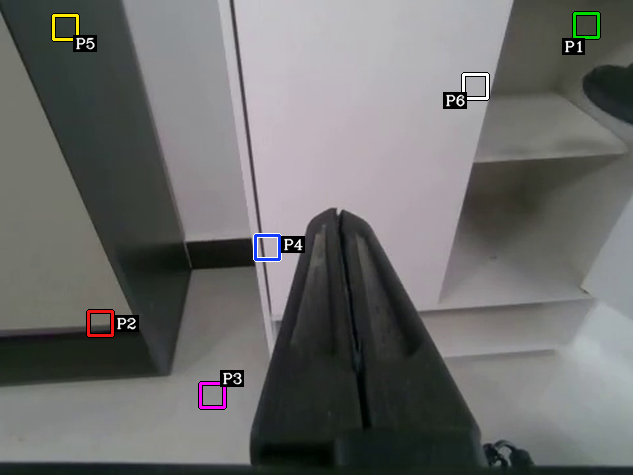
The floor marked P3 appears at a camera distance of 0.688 m.
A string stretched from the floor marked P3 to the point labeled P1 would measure 0.787 m.
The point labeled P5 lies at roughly 0.453 m from the camera.
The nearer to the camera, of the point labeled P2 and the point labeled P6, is the point labeled P6.
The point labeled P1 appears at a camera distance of 0.622 m.
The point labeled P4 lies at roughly 0.559 m from the camera.
